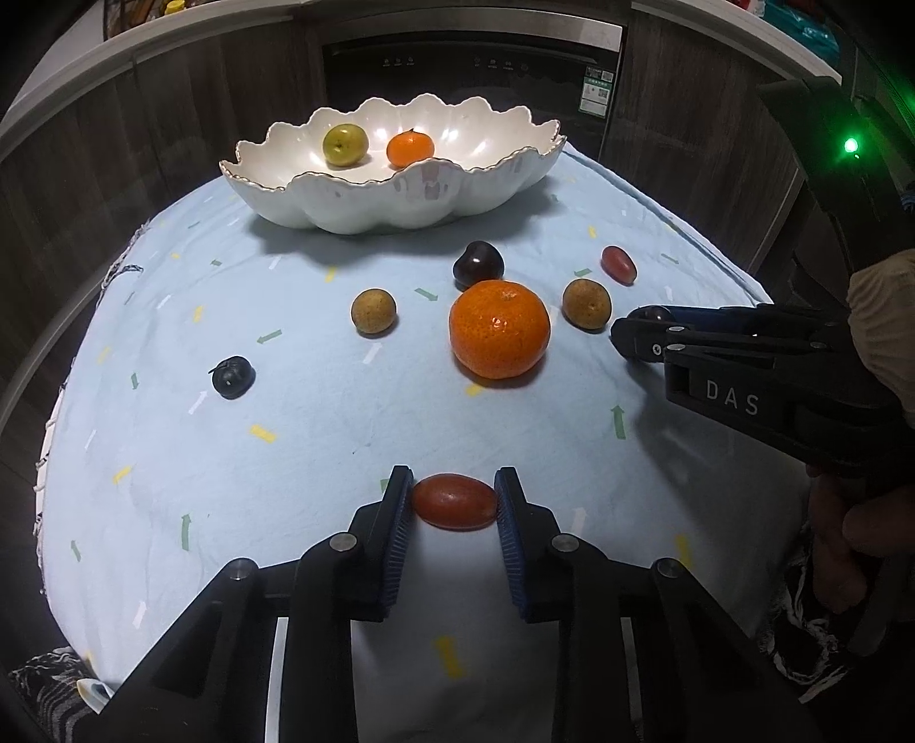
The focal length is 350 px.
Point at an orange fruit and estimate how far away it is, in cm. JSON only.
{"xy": [497, 323], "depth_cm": 13.3}
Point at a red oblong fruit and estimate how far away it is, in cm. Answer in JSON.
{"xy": [449, 501], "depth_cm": 10.9}
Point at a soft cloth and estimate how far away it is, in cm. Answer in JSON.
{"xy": [170, 480], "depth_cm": 11.8}
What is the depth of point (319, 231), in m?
0.230
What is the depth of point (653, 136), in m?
0.364
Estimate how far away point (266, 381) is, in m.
0.153
